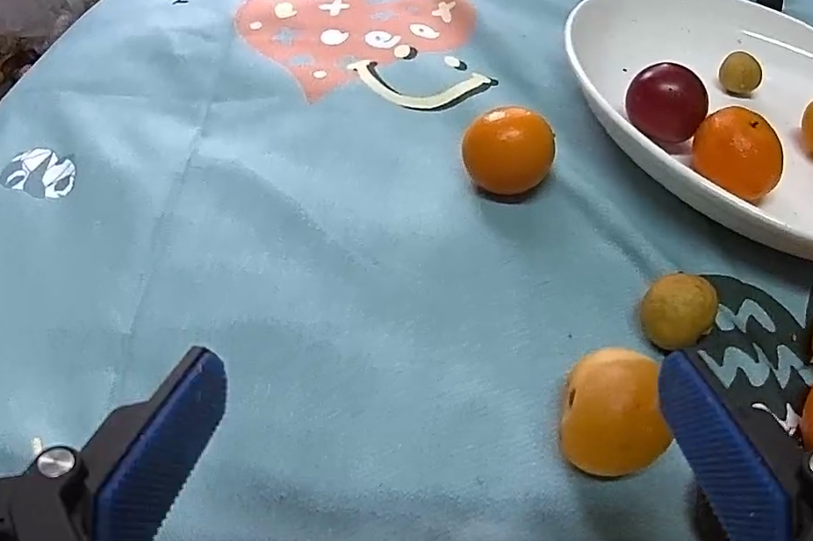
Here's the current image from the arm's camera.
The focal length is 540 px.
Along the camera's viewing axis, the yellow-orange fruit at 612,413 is 13.1 cm out.
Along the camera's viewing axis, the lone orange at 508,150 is 21.5 cm out.
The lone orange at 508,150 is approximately 3.9 cm in width.
